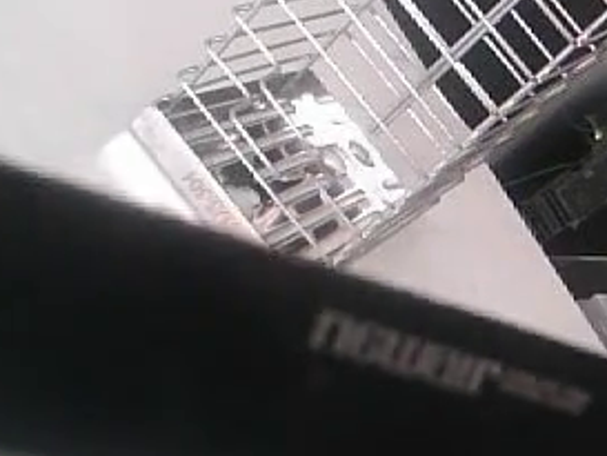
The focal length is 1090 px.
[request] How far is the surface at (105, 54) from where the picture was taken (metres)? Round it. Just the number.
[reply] 0.46
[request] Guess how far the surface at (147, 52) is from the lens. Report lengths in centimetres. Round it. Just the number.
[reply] 49
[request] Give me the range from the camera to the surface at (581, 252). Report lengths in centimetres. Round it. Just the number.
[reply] 244
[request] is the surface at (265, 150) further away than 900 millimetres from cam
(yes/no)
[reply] No
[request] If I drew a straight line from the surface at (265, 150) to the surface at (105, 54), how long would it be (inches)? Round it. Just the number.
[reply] 3
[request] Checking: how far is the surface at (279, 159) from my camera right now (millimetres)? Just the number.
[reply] 492
